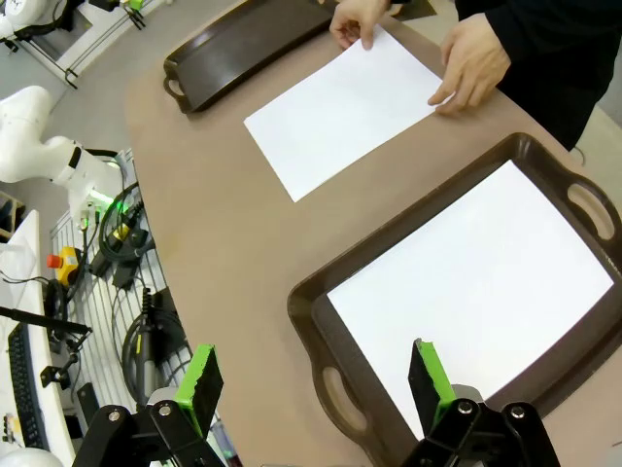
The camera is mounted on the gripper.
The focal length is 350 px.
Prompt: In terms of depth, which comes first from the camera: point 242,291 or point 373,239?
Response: point 373,239

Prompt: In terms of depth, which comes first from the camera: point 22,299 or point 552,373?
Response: point 552,373

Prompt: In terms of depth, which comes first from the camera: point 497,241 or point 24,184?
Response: point 497,241

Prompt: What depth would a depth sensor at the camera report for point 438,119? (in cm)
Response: roughly 46.8cm

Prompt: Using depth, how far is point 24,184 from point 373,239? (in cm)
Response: roughly 416.2cm

